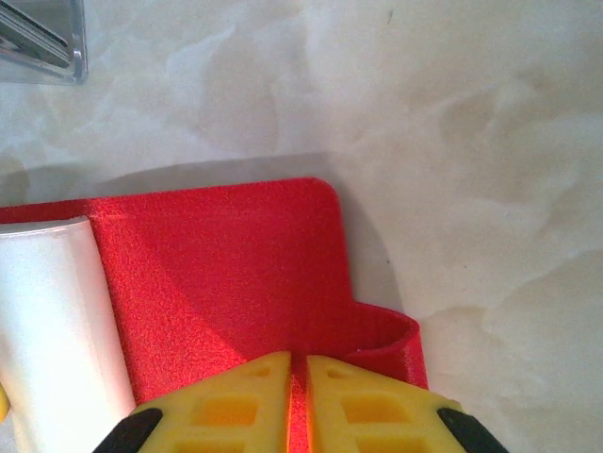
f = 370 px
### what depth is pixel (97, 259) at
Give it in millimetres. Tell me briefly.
The depth is 106mm.

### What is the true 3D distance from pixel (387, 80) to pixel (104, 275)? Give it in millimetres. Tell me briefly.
93mm

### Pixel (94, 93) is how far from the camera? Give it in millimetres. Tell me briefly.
Approximately 103mm.

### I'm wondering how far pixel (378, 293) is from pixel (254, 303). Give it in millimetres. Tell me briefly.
It comes to 29mm.

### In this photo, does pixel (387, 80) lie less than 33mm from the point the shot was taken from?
No

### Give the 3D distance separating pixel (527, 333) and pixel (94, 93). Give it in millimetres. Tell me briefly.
That's roughly 121mm.

